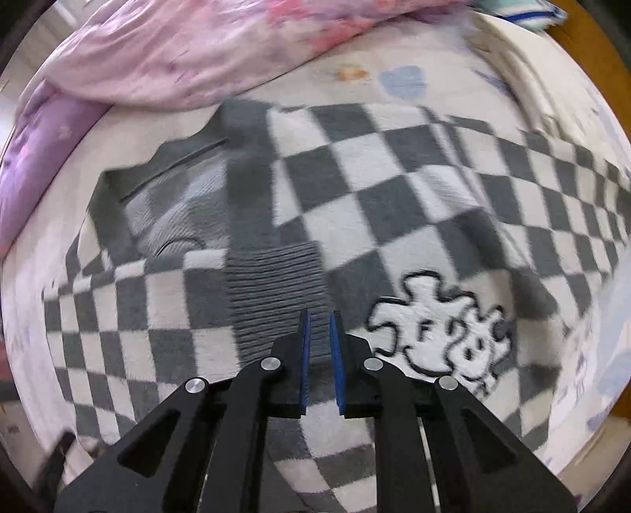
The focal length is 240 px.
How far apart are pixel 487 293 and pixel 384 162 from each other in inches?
5.21

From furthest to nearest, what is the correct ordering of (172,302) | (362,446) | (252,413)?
(172,302)
(362,446)
(252,413)

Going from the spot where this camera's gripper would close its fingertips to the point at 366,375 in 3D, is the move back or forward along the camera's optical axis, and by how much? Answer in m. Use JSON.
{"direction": "back", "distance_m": 0.055}

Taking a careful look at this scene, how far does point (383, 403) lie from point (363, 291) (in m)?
0.110

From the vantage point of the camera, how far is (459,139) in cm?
17.7

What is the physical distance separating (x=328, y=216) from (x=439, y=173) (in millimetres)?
99

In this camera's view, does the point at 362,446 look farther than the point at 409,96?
No

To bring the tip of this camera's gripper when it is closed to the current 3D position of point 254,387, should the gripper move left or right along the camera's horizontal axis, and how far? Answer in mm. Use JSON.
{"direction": "left", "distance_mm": 20}

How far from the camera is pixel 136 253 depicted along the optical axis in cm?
19.6

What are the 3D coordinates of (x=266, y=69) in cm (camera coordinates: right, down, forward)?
(-5.3, -20.4, 20.4)

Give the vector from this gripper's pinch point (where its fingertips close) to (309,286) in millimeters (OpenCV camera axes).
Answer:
(-5, -13, 43)

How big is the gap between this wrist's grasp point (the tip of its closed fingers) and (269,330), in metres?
0.056

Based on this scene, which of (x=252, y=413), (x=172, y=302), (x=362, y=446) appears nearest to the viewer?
(x=252, y=413)

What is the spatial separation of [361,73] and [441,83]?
9.8 centimetres

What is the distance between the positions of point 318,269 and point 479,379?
16.1cm

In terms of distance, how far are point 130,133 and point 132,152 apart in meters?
0.044

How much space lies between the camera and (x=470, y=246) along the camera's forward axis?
151 millimetres

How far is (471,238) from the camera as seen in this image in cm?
15.2

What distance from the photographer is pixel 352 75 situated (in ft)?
0.699

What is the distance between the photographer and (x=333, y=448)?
0.143m

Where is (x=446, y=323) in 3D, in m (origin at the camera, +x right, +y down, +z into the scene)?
(0.097, 0.051, 0.152)

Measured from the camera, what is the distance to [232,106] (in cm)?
18.8

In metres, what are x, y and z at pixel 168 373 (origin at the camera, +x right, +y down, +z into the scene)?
(-0.130, 0.107, 0.166)

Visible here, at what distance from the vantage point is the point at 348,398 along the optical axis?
66 millimetres

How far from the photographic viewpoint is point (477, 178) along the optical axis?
0.169m

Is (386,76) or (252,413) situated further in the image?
(386,76)
